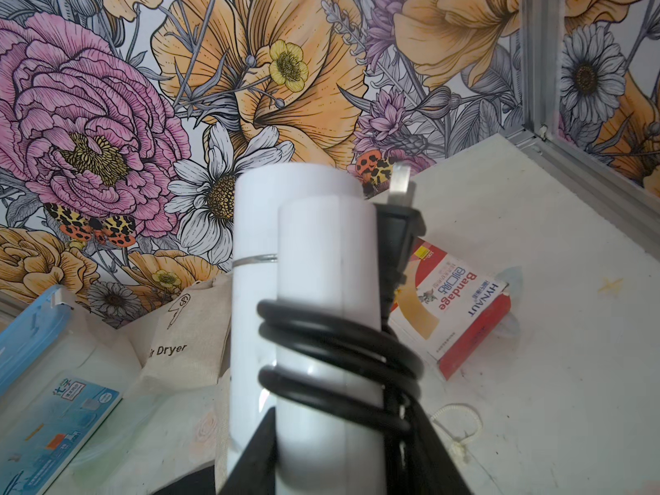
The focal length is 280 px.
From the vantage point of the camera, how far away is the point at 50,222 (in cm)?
58.6

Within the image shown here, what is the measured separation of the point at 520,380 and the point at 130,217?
70.7 cm

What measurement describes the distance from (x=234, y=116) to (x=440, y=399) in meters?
0.496

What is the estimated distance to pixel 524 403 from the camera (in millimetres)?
238

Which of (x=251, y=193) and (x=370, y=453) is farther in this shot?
(x=251, y=193)

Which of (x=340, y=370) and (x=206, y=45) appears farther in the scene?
(x=206, y=45)

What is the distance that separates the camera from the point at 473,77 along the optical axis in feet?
1.527

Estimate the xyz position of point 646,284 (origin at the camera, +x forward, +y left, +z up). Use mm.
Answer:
(250, -300, -33)

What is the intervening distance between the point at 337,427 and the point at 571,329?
299mm

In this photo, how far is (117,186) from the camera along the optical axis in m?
0.551

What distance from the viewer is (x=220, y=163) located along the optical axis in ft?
1.765

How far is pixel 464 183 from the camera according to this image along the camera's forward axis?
0.454 m

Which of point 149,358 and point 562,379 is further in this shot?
point 149,358

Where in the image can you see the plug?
(400, 223)

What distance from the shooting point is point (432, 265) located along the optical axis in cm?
32.6

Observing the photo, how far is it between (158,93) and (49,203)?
0.325 meters

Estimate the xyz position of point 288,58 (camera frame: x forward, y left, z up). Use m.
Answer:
(0.440, 0.062, 0.270)

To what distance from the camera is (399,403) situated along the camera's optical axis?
0.256 ft
